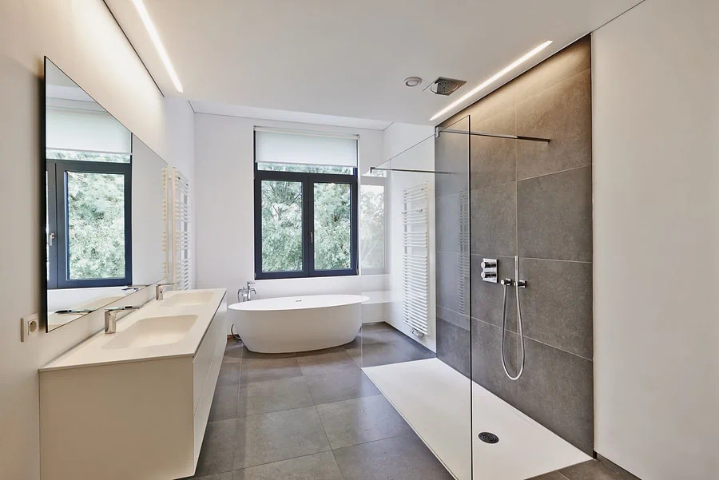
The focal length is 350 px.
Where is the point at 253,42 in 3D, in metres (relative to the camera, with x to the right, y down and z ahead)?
(-0.64, -1.20, 2.11)

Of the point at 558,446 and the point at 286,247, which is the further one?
the point at 286,247

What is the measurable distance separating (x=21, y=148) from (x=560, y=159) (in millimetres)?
2739

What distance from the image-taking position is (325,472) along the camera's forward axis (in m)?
2.01

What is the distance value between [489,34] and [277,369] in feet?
11.1

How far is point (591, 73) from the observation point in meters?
2.05

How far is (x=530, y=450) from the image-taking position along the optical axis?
2162mm

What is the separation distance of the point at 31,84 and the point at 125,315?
4.75 feet

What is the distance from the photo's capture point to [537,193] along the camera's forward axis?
2.44 m

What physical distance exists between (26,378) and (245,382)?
7.09 feet

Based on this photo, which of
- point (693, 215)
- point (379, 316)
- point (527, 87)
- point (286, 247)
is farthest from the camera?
point (286, 247)

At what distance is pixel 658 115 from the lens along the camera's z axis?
1718mm

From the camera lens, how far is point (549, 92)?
2.34 m

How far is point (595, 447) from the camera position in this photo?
2064 mm

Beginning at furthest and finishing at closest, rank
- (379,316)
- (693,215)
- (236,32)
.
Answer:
(379,316) > (236,32) > (693,215)

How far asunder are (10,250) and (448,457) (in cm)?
233

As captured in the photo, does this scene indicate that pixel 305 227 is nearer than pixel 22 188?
No

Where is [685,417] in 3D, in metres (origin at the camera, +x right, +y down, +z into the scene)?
(1.52, 0.83, 1.61)

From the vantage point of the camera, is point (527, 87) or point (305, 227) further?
point (305, 227)

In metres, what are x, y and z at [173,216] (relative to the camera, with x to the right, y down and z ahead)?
(-1.72, -0.22, 3.21)

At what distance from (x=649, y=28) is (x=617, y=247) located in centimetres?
112

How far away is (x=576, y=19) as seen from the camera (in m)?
1.90

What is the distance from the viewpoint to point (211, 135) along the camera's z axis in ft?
15.0
